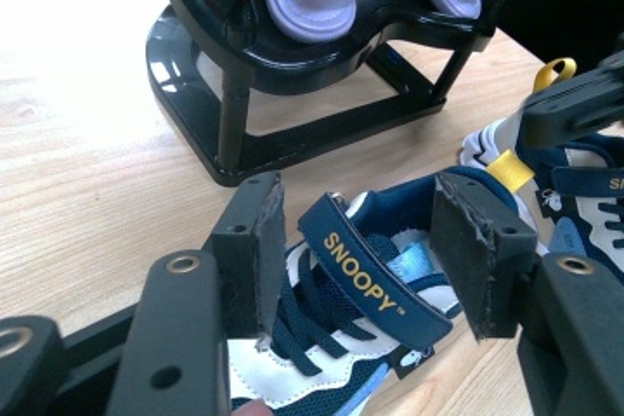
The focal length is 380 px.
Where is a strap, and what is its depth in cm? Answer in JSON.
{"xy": [399, 312], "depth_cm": 15.3}
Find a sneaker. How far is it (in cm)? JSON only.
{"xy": [581, 200], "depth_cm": 26.9}
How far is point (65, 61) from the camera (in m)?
0.30
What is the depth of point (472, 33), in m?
0.30
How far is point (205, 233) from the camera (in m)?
0.24
